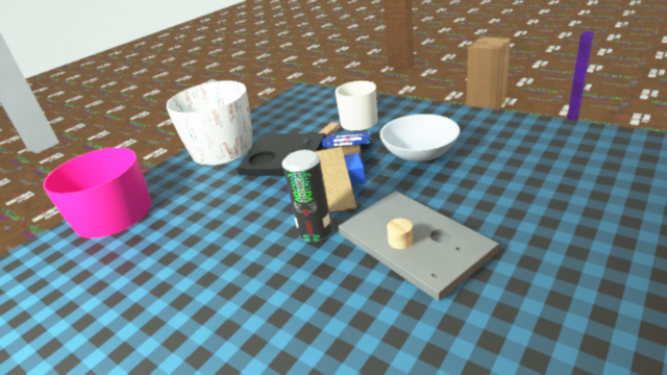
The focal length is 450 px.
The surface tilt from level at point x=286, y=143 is 0 deg.
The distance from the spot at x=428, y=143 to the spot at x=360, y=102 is 0.170 meters.
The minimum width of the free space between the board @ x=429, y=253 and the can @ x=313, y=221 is 0.012 meters.
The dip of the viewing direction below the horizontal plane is 33 deg.
